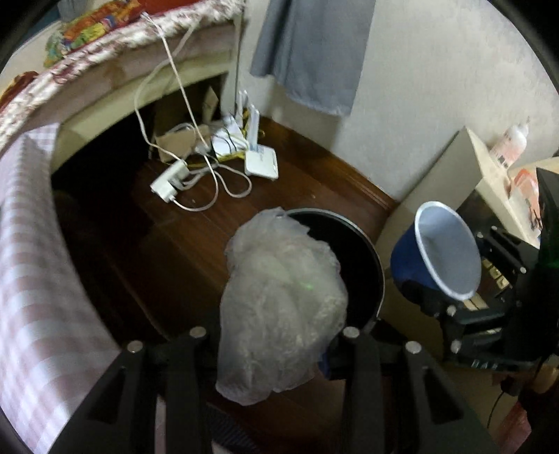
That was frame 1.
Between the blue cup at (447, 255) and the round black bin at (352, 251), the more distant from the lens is the round black bin.
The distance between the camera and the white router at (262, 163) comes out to 68 cm.
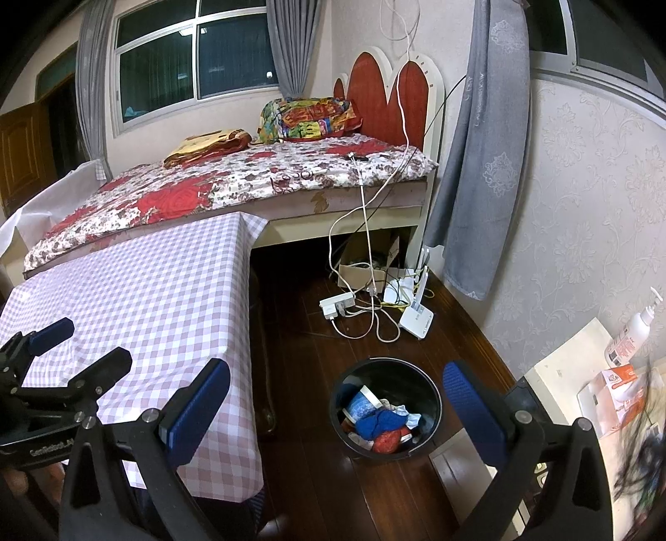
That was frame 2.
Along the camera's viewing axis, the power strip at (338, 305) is 96 cm out.
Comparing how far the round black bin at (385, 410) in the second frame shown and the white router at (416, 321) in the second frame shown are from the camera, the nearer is the round black bin.
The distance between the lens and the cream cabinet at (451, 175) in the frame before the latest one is 40 cm.
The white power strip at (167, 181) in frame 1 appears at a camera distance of 58 cm.
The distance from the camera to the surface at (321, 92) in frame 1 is 38 cm.
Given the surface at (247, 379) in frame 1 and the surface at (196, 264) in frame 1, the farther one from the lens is the surface at (196, 264) in frame 1.
